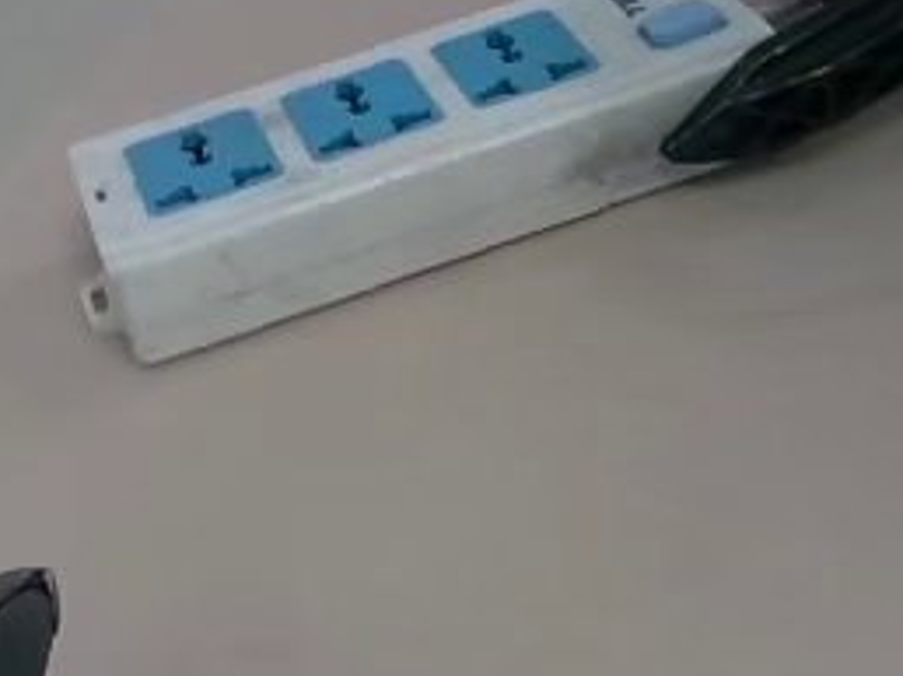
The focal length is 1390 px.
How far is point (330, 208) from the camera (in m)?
0.326
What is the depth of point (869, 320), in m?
0.308
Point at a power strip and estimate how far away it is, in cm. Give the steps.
Location: (246, 211)
Endpoints: (99, 259), (742, 50)
Apparent size = sqrt((742 - 99)**2 + (259 - 50)**2) = 676 px
Actual size ~ 16.2 cm
Depth = focal length * actual size / apparent size = 1390 * 16.2 / 676 = 33.3 cm
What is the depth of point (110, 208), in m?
0.335
